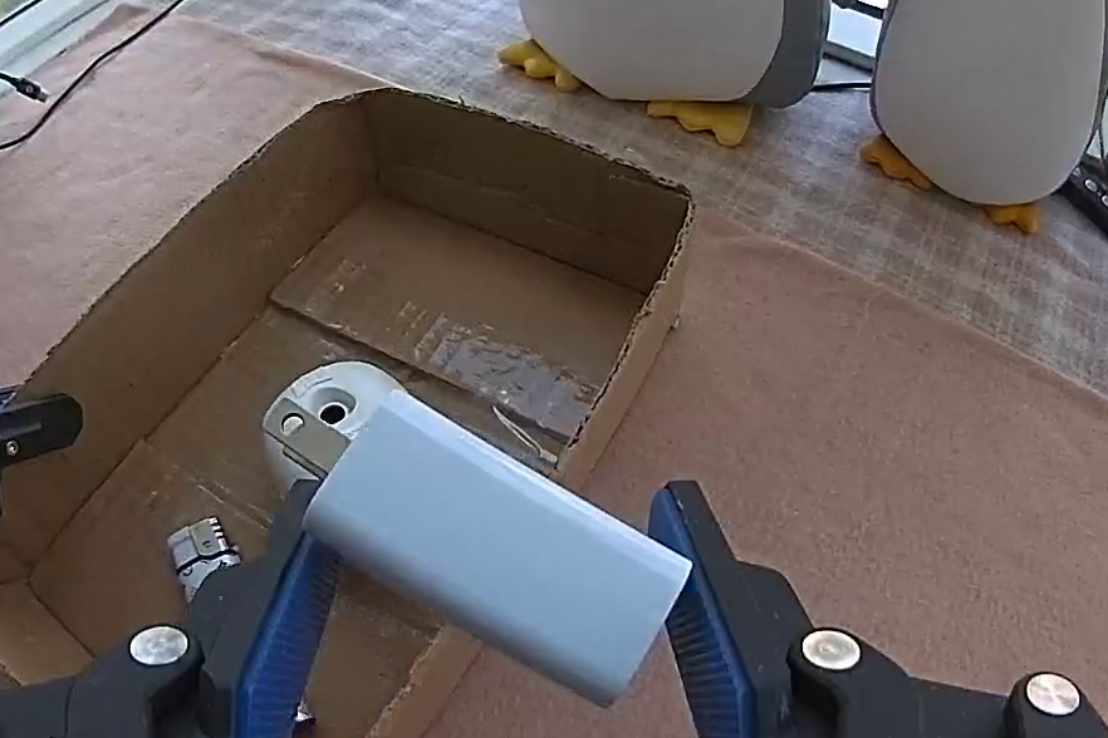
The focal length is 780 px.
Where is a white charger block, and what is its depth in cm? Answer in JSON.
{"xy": [422, 505], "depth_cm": 9.3}
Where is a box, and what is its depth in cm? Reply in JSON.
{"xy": [505, 267], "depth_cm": 33.1}
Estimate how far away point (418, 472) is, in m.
0.095
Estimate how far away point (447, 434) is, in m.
0.098
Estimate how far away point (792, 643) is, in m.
0.076
